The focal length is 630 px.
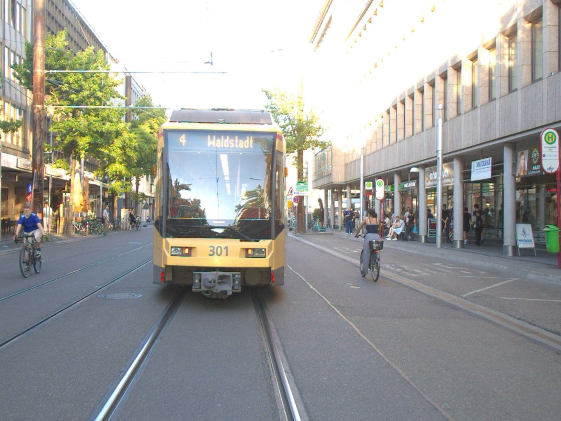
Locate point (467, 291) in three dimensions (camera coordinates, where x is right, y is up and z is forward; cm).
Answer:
(399, -165, 1364)

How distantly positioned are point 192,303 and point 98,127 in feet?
84.8

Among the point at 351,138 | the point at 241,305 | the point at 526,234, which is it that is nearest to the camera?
the point at 241,305

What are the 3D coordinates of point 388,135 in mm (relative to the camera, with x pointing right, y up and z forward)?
(6677, 4467, 39556)

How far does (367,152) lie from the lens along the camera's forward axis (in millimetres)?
44645

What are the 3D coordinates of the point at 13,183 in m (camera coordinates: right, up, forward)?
(-16.23, 1.56, 37.90)

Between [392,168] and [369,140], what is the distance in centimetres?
754

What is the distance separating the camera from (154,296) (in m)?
11.7

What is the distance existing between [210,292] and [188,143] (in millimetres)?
2500

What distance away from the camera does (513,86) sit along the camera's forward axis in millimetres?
22561

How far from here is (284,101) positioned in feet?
160

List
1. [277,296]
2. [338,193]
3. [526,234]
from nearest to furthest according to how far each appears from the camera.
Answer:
[277,296], [526,234], [338,193]

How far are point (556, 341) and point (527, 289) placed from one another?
5.34 m

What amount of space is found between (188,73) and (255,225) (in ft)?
65.0

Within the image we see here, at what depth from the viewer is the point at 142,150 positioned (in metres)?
48.9

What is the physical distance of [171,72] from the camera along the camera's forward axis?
28630mm

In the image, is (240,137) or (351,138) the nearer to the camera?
(240,137)

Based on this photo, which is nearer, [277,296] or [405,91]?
[277,296]

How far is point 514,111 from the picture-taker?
21.4 metres

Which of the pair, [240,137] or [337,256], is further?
[337,256]

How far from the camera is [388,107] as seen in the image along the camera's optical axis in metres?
38.9

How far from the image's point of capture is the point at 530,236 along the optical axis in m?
22.8

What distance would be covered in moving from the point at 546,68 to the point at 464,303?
10395mm
